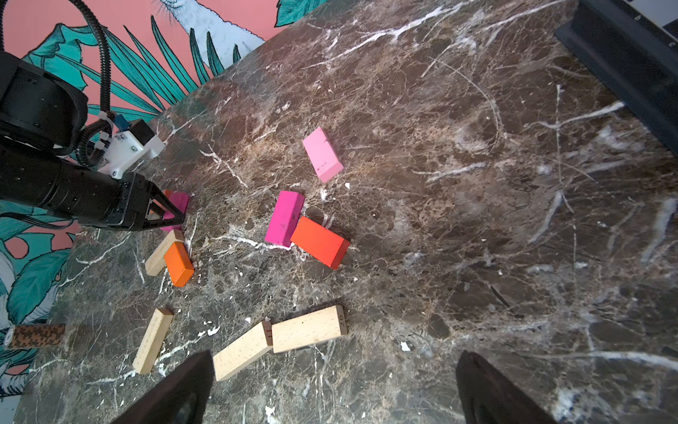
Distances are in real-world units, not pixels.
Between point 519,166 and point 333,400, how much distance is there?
241mm

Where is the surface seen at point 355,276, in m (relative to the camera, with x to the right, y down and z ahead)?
(0.016, 0.059, 0.241)

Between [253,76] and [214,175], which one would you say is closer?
[214,175]

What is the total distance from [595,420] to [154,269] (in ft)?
1.65

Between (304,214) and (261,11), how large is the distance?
15.52 inches

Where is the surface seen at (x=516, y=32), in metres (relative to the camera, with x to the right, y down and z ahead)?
(0.168, -0.158, 0.249)

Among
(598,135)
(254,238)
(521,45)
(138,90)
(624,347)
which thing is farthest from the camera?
(138,90)

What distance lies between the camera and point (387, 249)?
0.24 metres

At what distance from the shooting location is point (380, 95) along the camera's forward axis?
0.30 m

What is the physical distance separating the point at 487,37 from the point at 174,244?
0.46 metres

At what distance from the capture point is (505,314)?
0.593 feet

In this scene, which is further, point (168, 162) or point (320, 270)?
point (168, 162)

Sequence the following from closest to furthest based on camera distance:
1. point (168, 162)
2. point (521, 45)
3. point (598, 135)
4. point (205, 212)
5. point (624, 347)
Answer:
point (624, 347)
point (598, 135)
point (521, 45)
point (205, 212)
point (168, 162)

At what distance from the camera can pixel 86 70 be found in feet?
1.74

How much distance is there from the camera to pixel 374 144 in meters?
0.28

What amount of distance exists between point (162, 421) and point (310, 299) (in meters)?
0.19

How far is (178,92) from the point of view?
587mm

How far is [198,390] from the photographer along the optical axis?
3.21 inches

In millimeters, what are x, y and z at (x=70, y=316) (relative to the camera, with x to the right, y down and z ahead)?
(-549, 198, 486)

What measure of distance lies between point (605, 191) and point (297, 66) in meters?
0.39

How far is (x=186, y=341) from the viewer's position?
31.5 centimetres

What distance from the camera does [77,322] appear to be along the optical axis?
0.46 metres

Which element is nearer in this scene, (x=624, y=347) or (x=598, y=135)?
(x=624, y=347)
